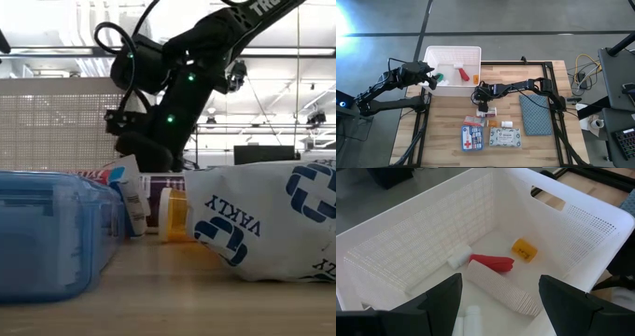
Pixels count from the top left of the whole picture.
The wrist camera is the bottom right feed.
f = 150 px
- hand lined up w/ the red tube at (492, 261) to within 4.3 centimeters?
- No.
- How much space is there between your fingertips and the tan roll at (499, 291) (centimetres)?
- 26.9 centimeters.
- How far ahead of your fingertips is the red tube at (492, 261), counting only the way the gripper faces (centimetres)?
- 25.5 centimeters.
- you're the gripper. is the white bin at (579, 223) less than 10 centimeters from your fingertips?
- No.
